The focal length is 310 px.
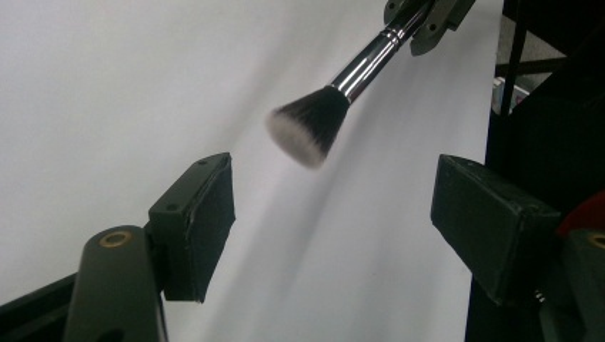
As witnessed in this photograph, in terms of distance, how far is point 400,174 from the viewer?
0.224m

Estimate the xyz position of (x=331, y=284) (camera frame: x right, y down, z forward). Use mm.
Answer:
(17, 68, 185)

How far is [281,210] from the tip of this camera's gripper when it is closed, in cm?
8.7

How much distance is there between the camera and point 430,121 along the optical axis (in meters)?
0.249

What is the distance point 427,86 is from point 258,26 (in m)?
0.146

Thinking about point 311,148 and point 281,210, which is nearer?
point 311,148

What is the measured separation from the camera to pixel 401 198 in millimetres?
218

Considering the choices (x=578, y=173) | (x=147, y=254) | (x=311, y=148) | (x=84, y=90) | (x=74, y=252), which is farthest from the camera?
(x=578, y=173)

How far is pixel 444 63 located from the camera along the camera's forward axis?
0.275 m

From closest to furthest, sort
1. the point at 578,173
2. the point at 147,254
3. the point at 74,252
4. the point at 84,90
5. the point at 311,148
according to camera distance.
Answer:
the point at 147,254, the point at 311,148, the point at 74,252, the point at 84,90, the point at 578,173

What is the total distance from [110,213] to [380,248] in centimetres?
16.0

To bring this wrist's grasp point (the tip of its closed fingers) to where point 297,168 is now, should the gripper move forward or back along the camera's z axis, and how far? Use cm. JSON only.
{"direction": "forward", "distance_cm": 9.3}

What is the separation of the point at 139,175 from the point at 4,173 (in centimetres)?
6.3

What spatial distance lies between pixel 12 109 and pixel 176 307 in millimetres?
142

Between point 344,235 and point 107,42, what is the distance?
0.198 m

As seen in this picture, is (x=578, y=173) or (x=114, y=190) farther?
(x=578, y=173)

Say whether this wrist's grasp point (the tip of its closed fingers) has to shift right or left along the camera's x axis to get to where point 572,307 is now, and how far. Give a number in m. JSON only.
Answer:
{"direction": "right", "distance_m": 0.046}

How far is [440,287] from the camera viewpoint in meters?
0.203

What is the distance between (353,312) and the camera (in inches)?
7.17

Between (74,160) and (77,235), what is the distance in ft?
0.139

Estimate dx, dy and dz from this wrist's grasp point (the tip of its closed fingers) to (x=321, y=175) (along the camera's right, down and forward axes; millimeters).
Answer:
(3, 1, 96)

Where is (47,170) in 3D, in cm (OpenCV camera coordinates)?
(-13.7, -0.1, 16.5)

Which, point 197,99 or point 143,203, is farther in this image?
point 197,99

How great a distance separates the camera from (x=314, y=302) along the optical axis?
0.585 ft

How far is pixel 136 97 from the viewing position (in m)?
0.192

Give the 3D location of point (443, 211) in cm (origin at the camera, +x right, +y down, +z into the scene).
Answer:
(4.6, 1.3, 10.1)

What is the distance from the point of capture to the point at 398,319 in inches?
7.40
